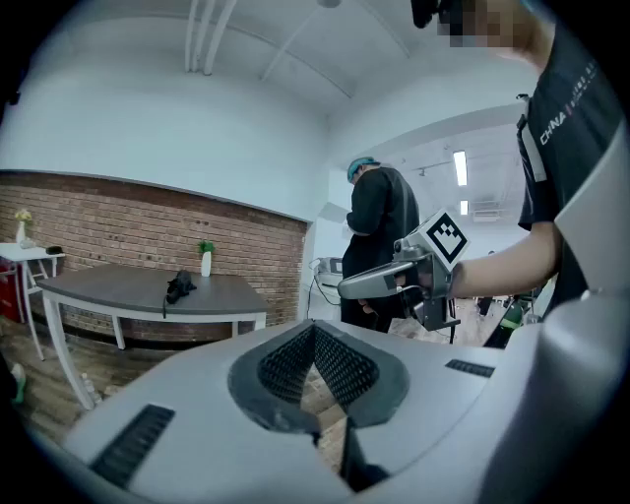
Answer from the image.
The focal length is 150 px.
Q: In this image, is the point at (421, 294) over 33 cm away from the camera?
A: nope
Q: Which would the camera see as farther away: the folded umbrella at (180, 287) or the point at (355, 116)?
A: the point at (355, 116)
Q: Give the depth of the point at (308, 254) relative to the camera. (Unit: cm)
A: 171.5 cm
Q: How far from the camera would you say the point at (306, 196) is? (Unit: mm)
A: 1655 mm
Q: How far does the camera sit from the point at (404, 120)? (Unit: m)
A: 1.019 m
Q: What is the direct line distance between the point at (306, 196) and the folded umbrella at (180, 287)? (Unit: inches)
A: 57.5 in
